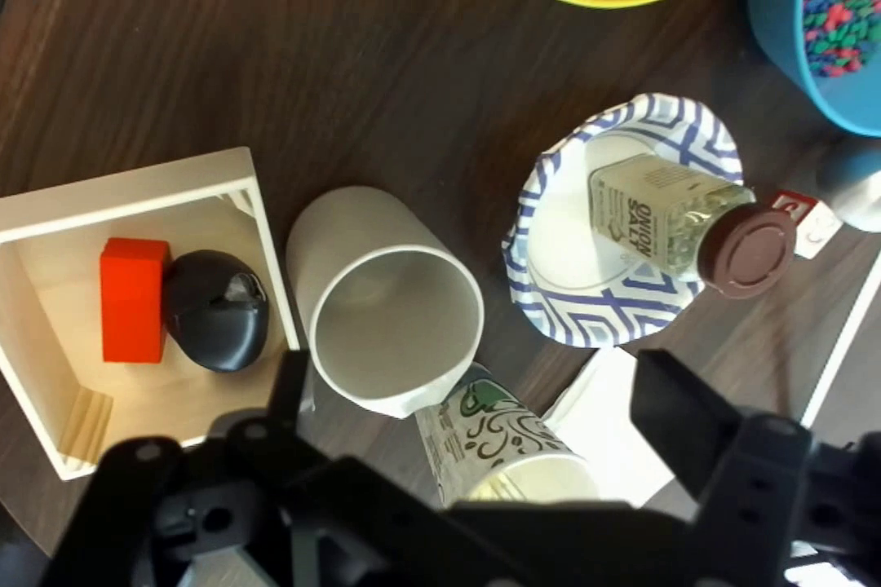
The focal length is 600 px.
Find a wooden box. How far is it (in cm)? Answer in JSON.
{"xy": [98, 205], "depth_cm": 25.4}
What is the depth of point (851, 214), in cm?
37.4
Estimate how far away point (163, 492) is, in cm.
9.8
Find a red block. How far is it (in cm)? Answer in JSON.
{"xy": [131, 302], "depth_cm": 29.3}
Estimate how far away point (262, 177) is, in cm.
31.8
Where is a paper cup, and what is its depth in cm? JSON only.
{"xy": [489, 425], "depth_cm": 32.9}
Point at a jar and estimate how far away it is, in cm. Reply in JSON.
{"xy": [652, 213], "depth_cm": 30.7}
